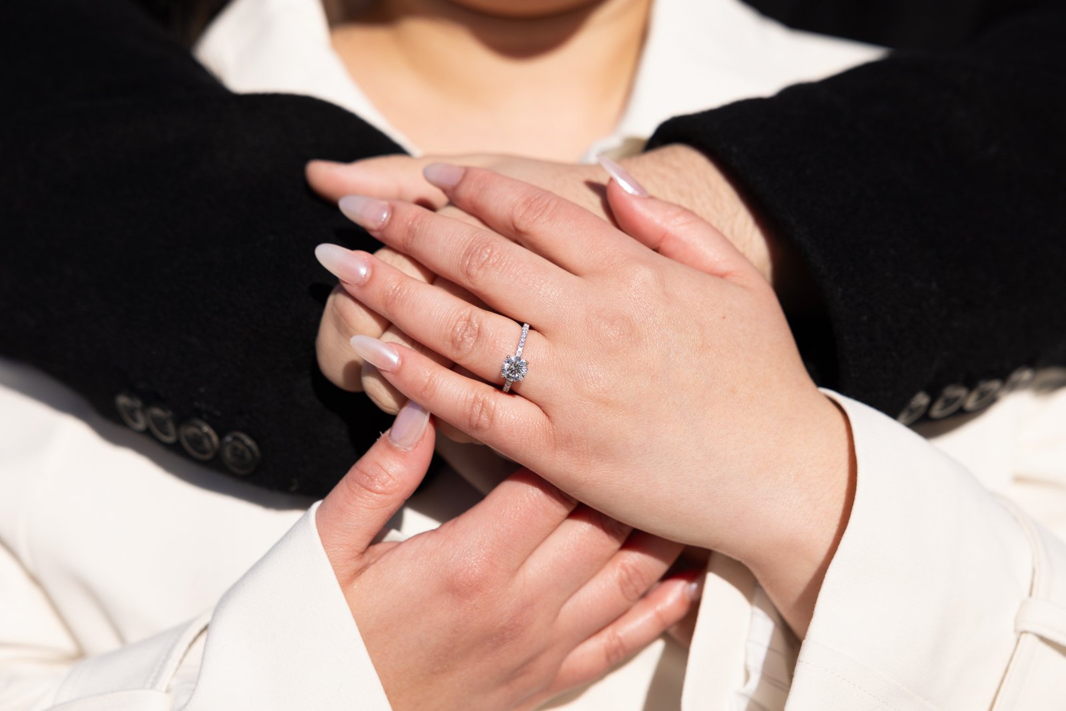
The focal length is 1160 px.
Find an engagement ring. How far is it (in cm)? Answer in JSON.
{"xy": [516, 362], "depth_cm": 33.0}
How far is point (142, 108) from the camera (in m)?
0.422
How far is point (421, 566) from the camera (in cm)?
34.3
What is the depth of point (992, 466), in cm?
45.6
